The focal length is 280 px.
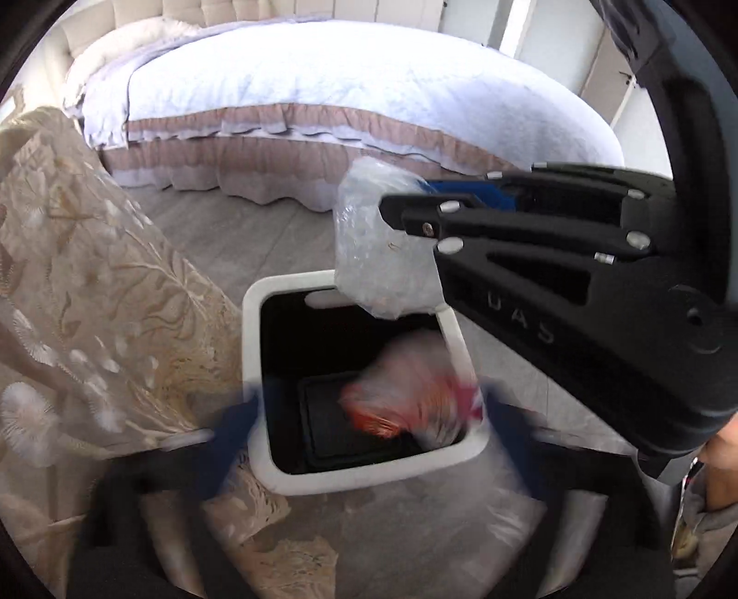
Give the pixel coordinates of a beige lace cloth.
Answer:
(92,285)

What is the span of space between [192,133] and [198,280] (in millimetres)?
650

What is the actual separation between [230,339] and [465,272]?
0.243 metres

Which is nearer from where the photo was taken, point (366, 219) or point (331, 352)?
point (366, 219)

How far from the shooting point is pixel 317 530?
391 mm

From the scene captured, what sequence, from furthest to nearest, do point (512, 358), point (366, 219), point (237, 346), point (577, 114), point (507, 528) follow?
point (512, 358) > point (507, 528) > point (577, 114) > point (237, 346) > point (366, 219)

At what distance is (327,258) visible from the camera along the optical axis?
2.206 ft

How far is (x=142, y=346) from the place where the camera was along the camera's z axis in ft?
0.469

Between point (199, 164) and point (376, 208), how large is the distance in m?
0.845

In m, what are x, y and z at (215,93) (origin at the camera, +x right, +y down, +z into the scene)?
(-0.367, -0.509, 0.450)

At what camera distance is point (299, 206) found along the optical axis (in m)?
0.754

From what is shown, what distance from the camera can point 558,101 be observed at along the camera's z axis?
329 mm

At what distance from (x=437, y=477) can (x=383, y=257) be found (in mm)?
499

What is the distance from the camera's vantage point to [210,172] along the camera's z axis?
68.7cm

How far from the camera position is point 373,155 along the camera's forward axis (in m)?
0.546

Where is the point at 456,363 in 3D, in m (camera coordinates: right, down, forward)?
(0.080, 0.052, 0.253)

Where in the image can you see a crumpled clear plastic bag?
(377, 258)

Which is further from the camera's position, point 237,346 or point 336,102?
point 336,102

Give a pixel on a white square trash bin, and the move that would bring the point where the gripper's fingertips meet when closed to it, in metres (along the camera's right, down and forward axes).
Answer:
(252, 322), offset (-0.111, -0.021, 0.120)

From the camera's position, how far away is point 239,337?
10.36 inches
